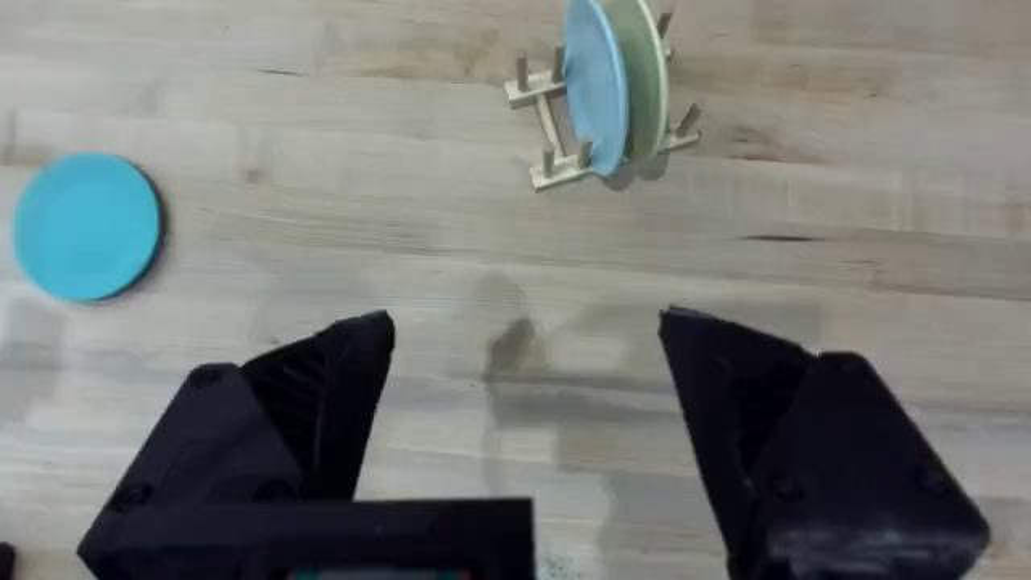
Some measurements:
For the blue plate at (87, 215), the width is 11.8 cm.
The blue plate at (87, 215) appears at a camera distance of 45.7 cm.
